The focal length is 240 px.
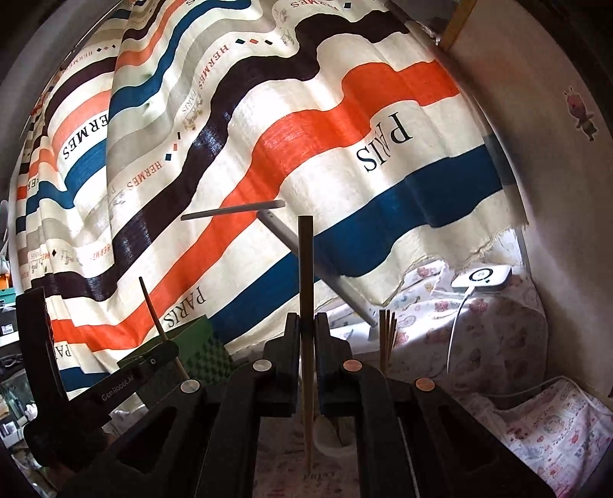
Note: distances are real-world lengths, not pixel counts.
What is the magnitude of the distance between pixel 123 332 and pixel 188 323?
16.5 cm

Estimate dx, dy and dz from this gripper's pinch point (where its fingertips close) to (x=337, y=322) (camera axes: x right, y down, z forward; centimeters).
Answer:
(5.2, 7.5, 26.8)

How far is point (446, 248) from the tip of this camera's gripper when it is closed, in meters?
0.184

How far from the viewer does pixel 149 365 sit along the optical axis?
132 mm

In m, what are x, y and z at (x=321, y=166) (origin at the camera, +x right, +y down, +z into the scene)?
(0.016, -0.103, 0.249)

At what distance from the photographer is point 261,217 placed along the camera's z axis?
0.319m

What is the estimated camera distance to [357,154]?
292 mm

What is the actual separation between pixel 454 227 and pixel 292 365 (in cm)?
21.4

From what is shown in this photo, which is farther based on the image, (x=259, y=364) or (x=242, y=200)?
(x=242, y=200)

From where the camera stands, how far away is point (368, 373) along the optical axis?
0.244ft

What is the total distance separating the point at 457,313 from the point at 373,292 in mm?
125

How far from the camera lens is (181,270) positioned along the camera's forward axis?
1.420 feet

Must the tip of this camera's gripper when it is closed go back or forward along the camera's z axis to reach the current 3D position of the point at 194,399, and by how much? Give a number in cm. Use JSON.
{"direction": "back", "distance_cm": 6.9}

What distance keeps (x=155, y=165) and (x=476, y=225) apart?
53.7cm

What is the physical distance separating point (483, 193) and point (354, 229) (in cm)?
18.3

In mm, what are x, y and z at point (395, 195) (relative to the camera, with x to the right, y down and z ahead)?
(119, -85, 292)

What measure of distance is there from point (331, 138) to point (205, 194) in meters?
0.245

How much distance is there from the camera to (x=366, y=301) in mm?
305

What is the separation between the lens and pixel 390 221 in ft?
0.978

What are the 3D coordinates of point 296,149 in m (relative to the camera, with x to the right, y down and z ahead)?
(-0.012, -0.124, 0.249)

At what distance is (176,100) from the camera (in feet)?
1.092

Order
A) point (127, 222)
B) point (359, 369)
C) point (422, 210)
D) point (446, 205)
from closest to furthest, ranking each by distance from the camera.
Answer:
point (359, 369)
point (446, 205)
point (422, 210)
point (127, 222)

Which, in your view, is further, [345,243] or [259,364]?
[345,243]

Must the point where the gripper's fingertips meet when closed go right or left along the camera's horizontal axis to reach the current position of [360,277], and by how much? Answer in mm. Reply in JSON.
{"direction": "right", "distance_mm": 60}

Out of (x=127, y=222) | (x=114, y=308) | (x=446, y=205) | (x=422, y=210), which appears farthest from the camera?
(x=114, y=308)

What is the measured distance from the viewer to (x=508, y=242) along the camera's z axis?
277 mm

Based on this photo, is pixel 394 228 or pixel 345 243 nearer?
pixel 345 243
